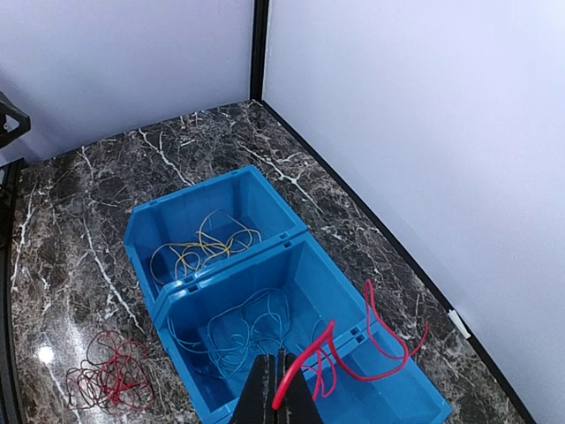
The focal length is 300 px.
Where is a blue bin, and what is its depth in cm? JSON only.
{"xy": [240, 193], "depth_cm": 50.4}
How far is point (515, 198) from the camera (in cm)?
33.0
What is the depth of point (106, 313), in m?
0.410
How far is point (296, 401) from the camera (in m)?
0.065
